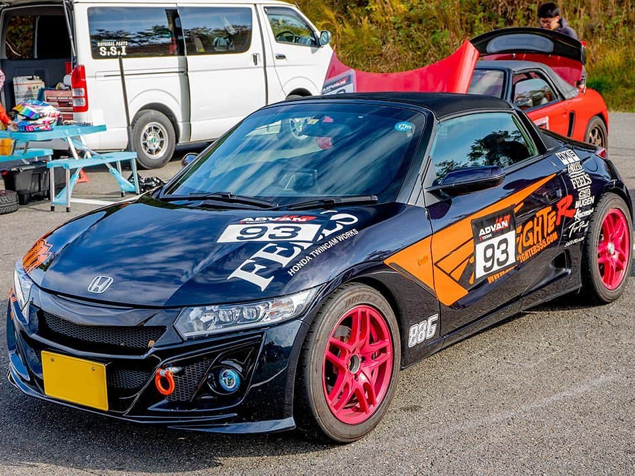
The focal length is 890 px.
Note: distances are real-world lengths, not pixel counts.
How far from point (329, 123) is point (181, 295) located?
1.63m

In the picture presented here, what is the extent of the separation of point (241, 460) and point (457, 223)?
1566 millimetres

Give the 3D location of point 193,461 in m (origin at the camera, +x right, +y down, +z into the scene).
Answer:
(-0.51, 0.91, 3.62)

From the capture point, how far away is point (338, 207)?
13.6 feet

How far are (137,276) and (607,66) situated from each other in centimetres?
1743

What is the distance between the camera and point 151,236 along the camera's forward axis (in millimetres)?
4027

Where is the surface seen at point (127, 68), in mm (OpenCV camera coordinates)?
(-2475, -2208, 11523)

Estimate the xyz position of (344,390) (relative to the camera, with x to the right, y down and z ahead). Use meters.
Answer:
(0.12, 0.65, 3.76)

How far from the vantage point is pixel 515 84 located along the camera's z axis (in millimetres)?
8992

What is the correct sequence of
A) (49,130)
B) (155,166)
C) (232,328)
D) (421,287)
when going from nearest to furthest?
1. (232,328)
2. (421,287)
3. (49,130)
4. (155,166)

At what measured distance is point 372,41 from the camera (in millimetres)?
22078

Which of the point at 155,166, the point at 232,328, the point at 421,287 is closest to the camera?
the point at 232,328

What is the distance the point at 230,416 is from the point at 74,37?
8651 millimetres

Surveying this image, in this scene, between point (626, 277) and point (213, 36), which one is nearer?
point (626, 277)

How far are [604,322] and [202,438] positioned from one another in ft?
8.81

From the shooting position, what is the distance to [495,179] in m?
4.37

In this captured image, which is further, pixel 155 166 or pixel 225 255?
pixel 155 166

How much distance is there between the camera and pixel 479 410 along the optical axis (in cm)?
409

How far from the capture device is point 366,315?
3.79 metres

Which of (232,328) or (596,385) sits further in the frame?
(596,385)

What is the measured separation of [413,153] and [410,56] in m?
17.6

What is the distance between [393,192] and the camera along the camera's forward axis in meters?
4.25

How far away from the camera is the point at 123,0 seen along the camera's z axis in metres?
11.4
